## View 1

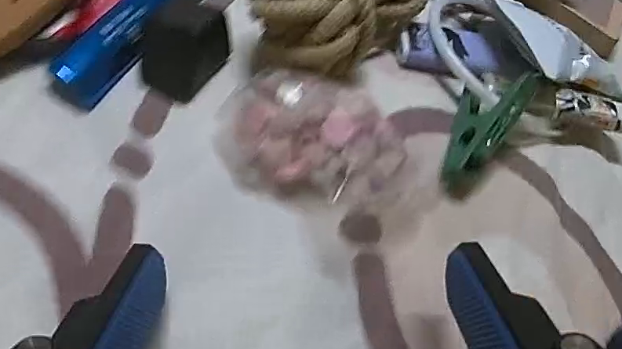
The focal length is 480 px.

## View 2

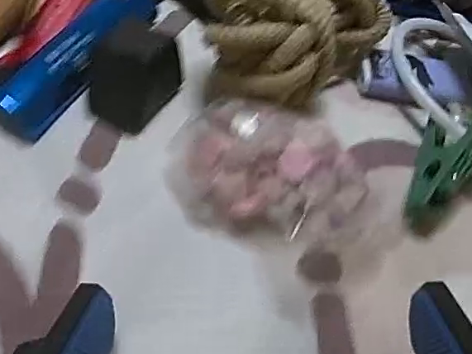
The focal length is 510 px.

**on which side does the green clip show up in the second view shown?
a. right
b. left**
a

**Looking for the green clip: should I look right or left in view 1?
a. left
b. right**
b

